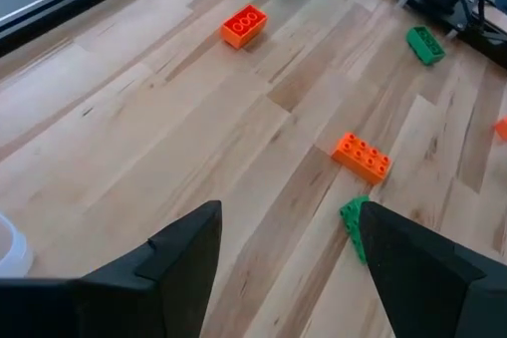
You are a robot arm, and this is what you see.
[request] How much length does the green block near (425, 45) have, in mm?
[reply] 67 mm
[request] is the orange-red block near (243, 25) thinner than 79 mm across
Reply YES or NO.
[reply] YES
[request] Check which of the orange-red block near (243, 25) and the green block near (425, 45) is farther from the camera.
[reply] the green block
